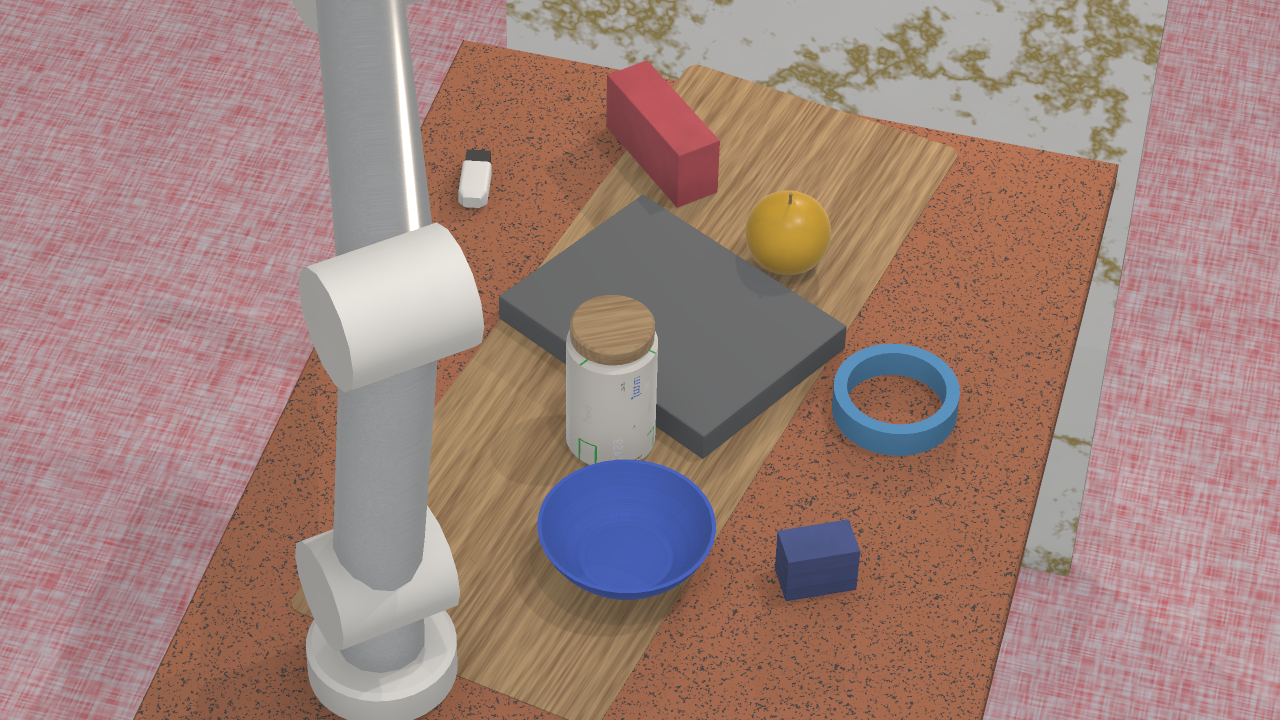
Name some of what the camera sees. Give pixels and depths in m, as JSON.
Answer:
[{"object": "box", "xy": [698, 312], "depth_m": 2.502}, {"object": "block", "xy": [817, 560], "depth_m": 2.307}]

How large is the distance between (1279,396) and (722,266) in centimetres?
112.2

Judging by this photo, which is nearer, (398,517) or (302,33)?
(398,517)

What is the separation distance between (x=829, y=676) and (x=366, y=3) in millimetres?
574

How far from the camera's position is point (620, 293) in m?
2.515

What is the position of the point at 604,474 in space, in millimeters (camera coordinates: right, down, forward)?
(-26, 84, 2372)

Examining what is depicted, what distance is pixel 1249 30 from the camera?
3.899 meters

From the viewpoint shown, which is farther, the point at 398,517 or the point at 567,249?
the point at 567,249

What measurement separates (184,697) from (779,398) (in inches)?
20.47

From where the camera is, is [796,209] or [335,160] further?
[796,209]

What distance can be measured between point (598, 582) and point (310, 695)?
0.743 feet

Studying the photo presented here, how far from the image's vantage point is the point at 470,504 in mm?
2391

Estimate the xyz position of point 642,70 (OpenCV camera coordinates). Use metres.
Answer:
(0.002, -0.239, 2.656)

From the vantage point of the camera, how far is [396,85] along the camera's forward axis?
212.3 centimetres

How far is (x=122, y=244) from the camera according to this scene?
3.598 m

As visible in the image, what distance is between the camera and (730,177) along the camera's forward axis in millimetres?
2651

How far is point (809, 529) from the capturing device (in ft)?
7.626

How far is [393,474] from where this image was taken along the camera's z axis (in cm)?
205.6
